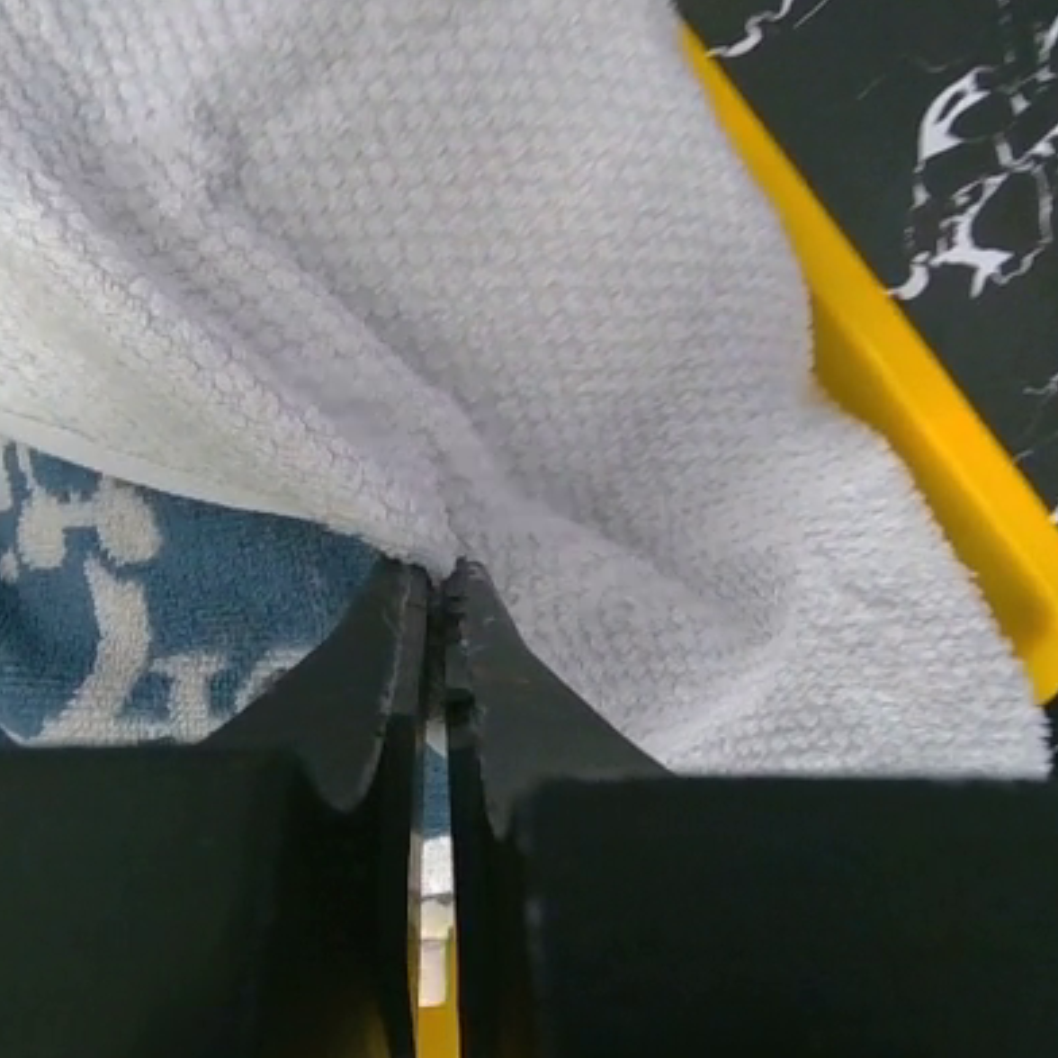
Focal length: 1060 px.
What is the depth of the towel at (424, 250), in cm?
18.7
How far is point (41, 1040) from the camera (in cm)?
3.3
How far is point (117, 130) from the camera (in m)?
0.16
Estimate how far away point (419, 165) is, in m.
0.18
